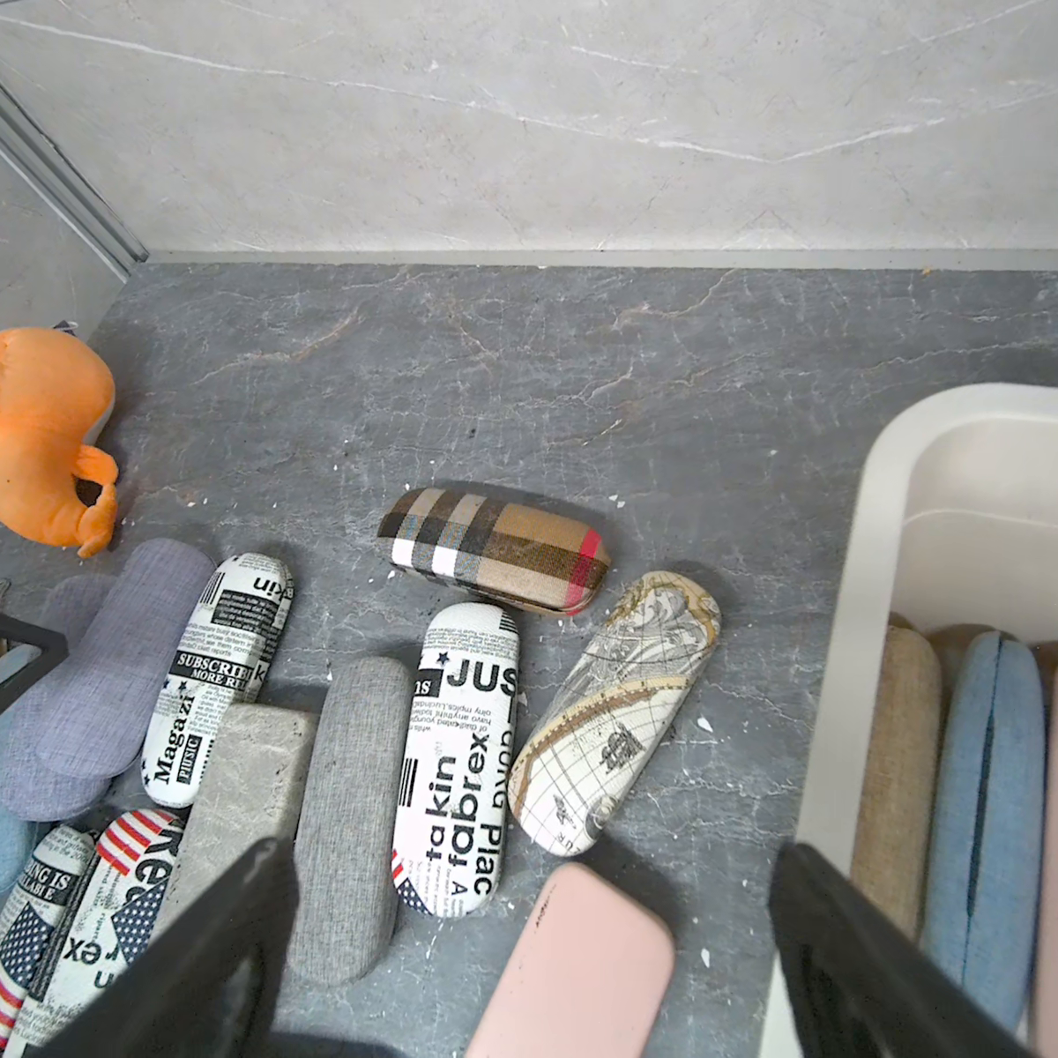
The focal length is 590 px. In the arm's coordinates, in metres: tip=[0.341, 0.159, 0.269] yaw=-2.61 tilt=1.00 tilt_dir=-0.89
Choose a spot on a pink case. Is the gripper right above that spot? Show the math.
Pink case: at (574, 1004)
Where the gripper would land: (650, 884)
Gap right in the image ≈ -0.035 m
Gap up in the image ≈ -0.044 m
Image right, in the arm's axes = (cos(yaw), sin(yaw)) = (cos(-2.61), sin(-2.61)) = (-0.862, -0.507)
Image up, in the arm's axes = (-sin(yaw), cos(yaw)) = (0.507, -0.862)
Move = gap right × image right + gap up × image up = -0.035 × (-0.862, -0.507) + (-0.044) × (0.507, -0.862) = (0.008, 0.056) m
Goal = tip + move = (0.341, 0.159) + (0.008, 0.056) = (0.349, 0.215) m
Distance to move = √(0.008² + 0.056²) = 0.057 m
Lined up (within 0.02 m)? 0.057 ≥ 0.02, so no
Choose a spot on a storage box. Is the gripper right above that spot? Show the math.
Storage box: at (1056, 516)
Where the gripper would land: (650, 884)
Gap right in the image ≈ 0.164 m
Gap up in the image ≈ 0.109 m
Image right, in the arm's axes = (cos(yaw), sin(yaw)) = (cos(-2.61), sin(-2.61)) = (-0.862, -0.507)
Image up, in the arm's axes = (-sin(yaw), cos(yaw)) = (0.507, -0.862)
Move = gap right × image right + gap up × image up = 0.164 × (-0.862, -0.507) + 0.109 × (0.507, -0.862) = (-0.086, -0.177) m
Goal = tip + move = (0.341, 0.159) + (-0.086, -0.177) = (0.255, -0.018) m
Distance to move = √((-0.086)² + (-0.177)²) = 0.197 m
Lined up (within 0.02 m)? 0.197 ≥ 0.02, so no
